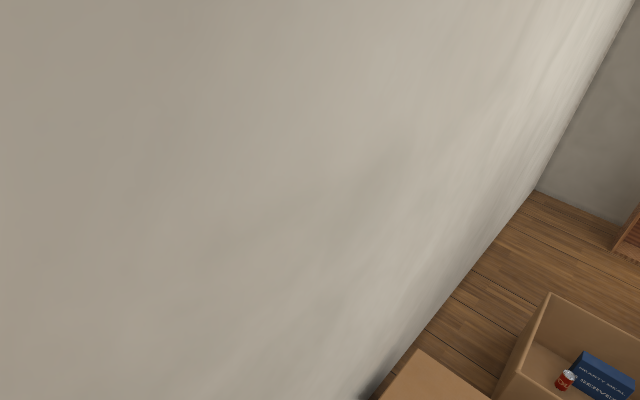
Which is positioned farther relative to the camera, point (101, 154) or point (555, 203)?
point (555, 203)

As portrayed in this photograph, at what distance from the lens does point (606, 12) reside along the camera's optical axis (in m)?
2.17

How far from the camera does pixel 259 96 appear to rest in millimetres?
375

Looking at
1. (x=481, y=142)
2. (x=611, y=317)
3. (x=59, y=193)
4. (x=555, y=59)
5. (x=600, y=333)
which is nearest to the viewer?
(x=59, y=193)

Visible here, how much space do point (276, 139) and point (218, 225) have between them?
0.11m

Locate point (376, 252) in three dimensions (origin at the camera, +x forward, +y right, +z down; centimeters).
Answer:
(89.1, 12.7, 11.8)

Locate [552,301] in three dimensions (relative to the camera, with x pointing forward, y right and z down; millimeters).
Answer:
(2173, 1272, 555)

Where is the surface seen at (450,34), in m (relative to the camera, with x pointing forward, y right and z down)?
(0.658, 0.216, -0.274)

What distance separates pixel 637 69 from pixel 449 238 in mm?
3211

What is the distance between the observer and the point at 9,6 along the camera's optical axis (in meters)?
0.20

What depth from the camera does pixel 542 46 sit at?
127.0 centimetres

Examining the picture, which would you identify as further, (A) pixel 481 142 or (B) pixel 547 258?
(B) pixel 547 258

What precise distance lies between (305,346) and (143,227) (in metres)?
0.56

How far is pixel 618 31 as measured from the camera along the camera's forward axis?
3445 mm

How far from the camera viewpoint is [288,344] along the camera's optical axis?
2.387ft

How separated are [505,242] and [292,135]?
3.21 metres

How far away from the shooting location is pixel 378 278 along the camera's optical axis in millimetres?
1005

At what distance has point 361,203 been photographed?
0.69m

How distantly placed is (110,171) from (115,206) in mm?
31

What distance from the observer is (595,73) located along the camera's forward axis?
11.787ft

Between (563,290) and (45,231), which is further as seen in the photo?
(563,290)

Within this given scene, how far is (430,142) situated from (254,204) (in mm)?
508

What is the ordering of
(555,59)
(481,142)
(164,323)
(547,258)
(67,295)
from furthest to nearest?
(547,258)
(555,59)
(481,142)
(164,323)
(67,295)
